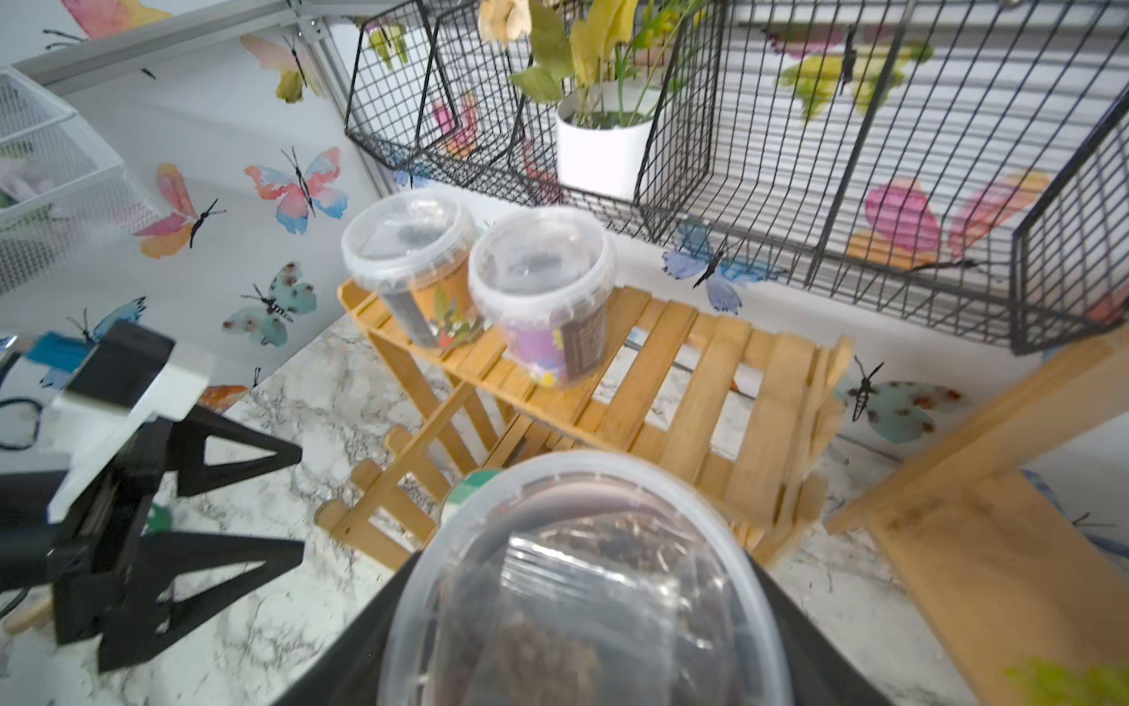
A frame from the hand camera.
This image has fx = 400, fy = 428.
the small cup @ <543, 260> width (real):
6 centimeters
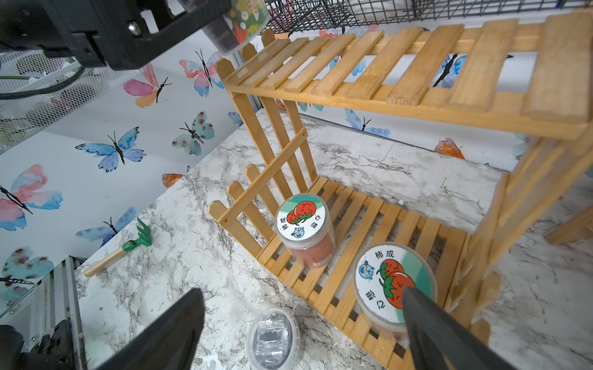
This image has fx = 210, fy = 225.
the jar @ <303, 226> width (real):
8 centimeters
